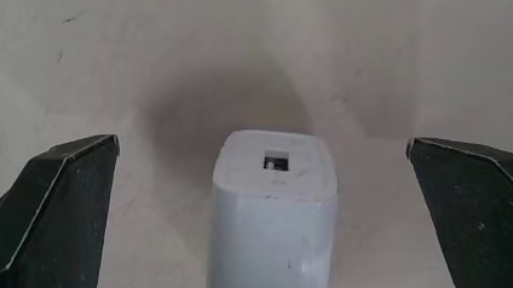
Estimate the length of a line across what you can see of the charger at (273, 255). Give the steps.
True span ~ 2.3 cm
Opposite edges: (210, 252), (330, 259)
Span in pixels = sqrt((330 - 210)**2 + (259 - 252)**2) = 120 px
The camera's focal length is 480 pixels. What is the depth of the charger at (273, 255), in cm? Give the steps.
Depth = focal length * true span / span in pixels = 480 * 2.3 / 120 = 9.2 cm
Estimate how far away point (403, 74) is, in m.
0.108
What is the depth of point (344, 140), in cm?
11.2
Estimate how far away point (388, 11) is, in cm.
10.5
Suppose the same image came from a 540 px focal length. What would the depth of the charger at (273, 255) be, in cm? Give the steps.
Depth = focal length * true span / span in pixels = 540 * 2.3 / 120 = 10.3 cm
